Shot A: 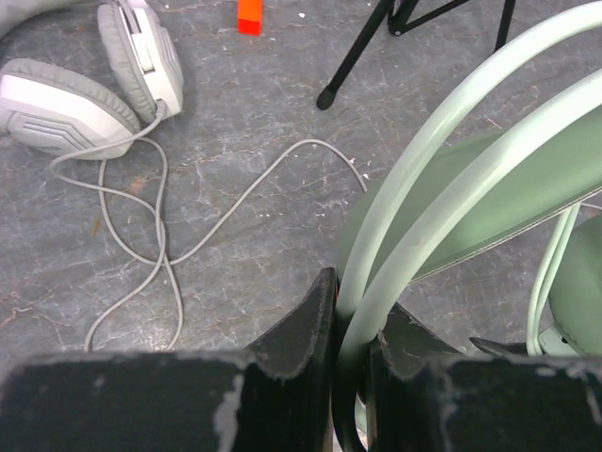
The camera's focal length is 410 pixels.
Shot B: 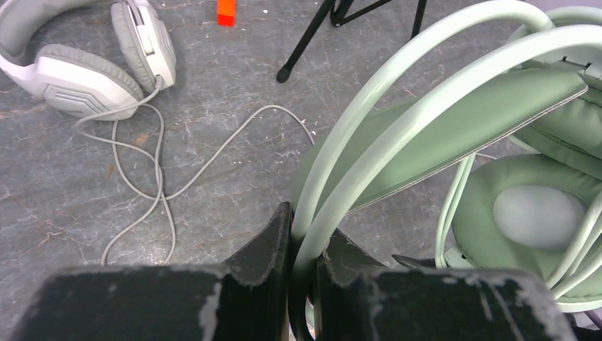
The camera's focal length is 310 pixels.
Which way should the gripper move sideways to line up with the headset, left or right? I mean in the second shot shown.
Left.

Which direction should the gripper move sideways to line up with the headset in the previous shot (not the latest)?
Left.

